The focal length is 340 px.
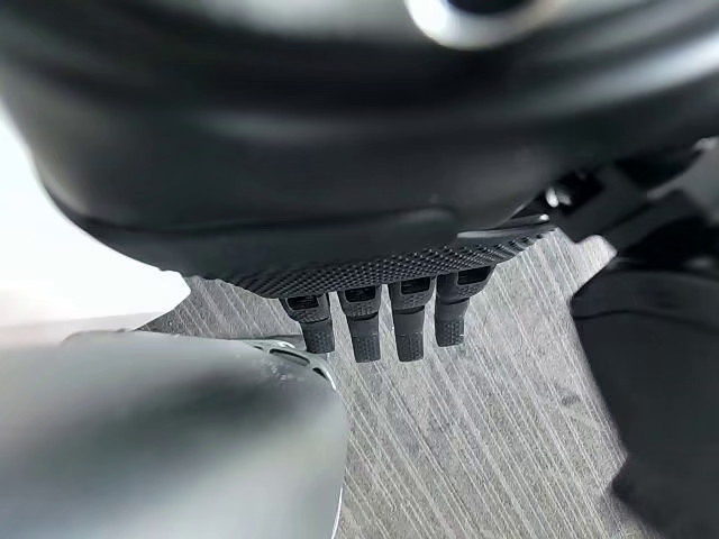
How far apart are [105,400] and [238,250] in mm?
100

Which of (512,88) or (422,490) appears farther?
(422,490)

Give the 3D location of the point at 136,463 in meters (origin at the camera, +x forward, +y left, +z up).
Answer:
(0.110, 0.078, -0.059)

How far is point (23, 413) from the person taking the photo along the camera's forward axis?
0.103 m

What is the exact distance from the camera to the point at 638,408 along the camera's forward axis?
0.214ft

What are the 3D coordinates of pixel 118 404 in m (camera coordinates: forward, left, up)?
(0.122, 0.093, -0.044)

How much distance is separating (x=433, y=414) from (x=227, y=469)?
21.60 inches

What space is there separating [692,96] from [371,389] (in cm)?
60.2

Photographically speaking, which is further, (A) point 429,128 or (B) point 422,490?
(B) point 422,490

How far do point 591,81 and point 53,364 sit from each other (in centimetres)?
17.6

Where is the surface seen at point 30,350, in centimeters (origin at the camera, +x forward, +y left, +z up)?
(12.9, 13.3, -2.6)

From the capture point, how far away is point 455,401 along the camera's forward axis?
2.049 feet

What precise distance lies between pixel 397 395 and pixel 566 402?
1.070 feet

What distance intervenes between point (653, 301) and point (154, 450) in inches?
5.78

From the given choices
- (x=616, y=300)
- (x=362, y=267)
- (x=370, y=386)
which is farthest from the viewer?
(x=370, y=386)

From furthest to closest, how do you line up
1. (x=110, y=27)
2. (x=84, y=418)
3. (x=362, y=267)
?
(x=84, y=418), (x=362, y=267), (x=110, y=27)

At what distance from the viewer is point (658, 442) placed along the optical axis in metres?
0.063

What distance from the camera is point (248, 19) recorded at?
4.1 centimetres

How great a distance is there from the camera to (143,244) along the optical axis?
0.067m

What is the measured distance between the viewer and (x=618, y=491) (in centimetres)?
7.3

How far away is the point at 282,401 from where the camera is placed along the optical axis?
0.575ft

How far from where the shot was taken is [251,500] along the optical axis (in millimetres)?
127

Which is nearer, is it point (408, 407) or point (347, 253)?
point (347, 253)
